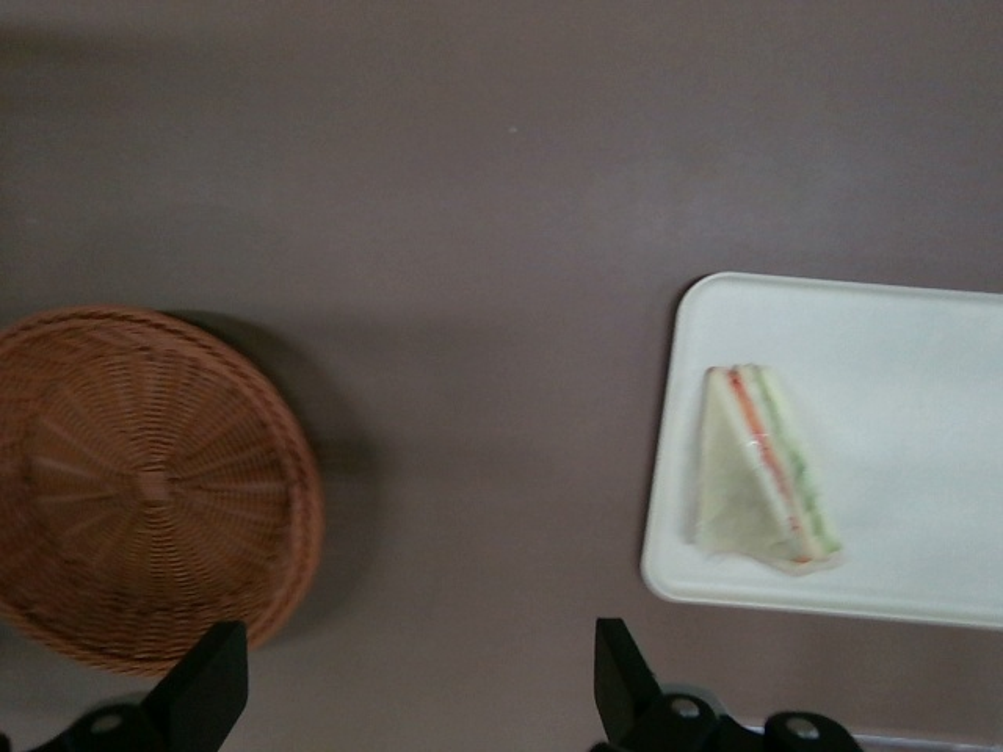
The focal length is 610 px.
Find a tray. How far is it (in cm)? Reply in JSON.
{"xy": [889, 372], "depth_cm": 45.9}
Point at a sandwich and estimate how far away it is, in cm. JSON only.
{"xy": [760, 509], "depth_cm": 47.8}
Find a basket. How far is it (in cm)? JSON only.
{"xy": [162, 500], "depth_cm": 48.6}
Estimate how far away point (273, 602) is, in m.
0.45
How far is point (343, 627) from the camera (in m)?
0.52
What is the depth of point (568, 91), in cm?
42.9
